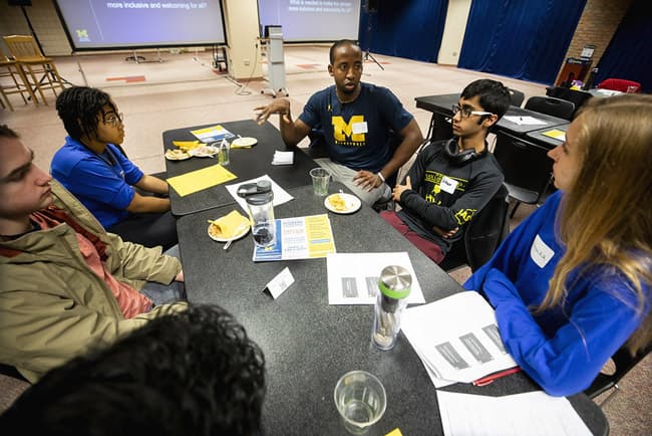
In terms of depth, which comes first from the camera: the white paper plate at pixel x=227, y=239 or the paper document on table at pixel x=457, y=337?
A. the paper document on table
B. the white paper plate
A
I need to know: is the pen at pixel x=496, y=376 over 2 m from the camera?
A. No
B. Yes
A
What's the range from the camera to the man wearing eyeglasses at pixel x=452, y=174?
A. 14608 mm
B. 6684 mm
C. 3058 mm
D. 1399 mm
D
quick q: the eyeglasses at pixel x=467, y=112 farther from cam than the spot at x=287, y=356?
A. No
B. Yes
B
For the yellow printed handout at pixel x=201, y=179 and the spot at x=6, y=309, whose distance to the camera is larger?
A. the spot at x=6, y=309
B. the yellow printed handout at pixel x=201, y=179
B
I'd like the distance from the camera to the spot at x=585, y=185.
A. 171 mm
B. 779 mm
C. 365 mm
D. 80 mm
B
